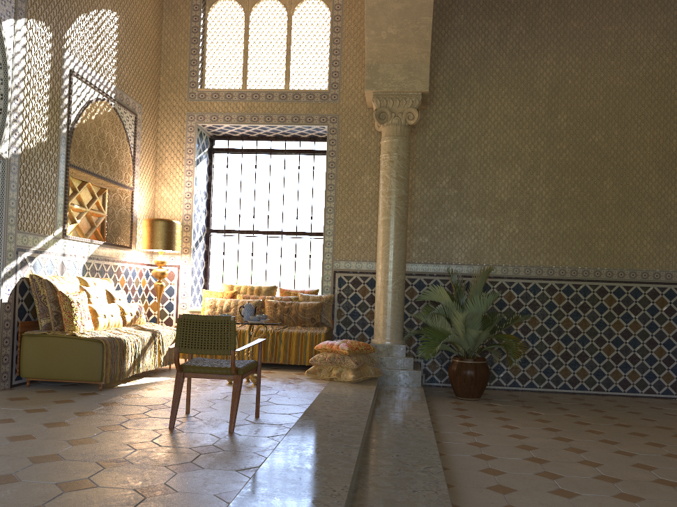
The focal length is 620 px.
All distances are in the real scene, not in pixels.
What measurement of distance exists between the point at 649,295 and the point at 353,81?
24.3 ft

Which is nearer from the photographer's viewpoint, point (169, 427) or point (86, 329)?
point (169, 427)

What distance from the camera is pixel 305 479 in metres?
4.83

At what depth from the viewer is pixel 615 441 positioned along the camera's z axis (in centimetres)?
813

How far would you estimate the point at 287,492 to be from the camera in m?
4.49

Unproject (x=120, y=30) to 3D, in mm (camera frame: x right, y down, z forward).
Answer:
(-4010, -4085, 11619)

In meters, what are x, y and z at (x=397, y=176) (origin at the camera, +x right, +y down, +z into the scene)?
(1.14, -1.47, 11.93)

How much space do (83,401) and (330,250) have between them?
630 centimetres

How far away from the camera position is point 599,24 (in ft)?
41.5

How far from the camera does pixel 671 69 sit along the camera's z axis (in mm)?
12450

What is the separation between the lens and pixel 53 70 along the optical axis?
948 centimetres

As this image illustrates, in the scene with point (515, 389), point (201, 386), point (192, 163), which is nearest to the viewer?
point (201, 386)

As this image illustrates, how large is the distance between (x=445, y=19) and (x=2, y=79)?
8.48m

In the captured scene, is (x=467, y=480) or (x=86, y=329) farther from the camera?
(x=86, y=329)

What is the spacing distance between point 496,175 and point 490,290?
2347 millimetres

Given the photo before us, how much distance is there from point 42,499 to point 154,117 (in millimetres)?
10343

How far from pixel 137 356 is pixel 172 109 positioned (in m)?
6.16

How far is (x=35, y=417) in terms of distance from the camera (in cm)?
670

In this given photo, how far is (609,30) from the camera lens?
41.4ft

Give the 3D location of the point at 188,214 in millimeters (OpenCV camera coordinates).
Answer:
(-3190, -818, 13237)

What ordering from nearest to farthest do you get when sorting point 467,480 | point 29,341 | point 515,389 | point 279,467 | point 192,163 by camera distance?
point 279,467
point 467,480
point 29,341
point 515,389
point 192,163

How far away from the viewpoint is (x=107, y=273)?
11.3 meters

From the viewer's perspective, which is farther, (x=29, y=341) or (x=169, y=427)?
(x=29, y=341)
